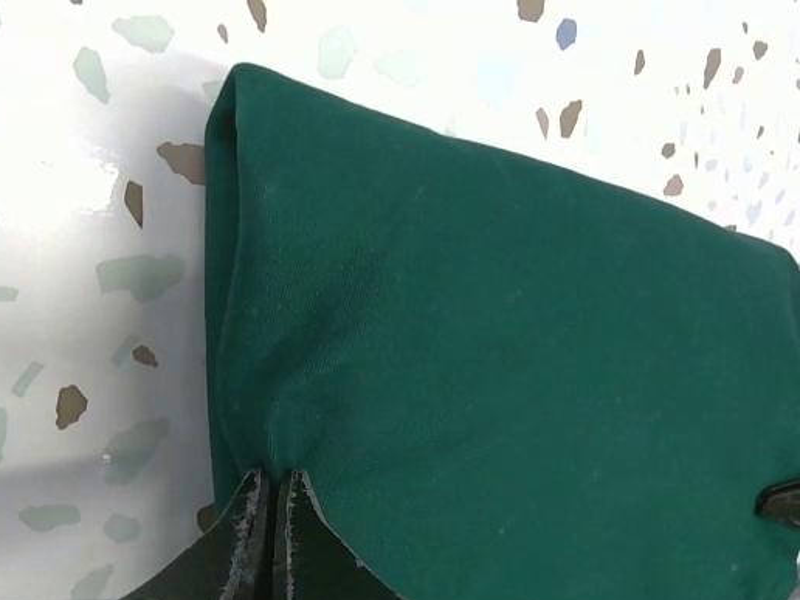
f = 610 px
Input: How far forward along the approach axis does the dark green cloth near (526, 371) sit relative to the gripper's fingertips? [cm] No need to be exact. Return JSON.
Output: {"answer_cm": 4}
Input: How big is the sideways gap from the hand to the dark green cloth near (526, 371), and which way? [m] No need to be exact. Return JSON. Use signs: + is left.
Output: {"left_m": -0.07}
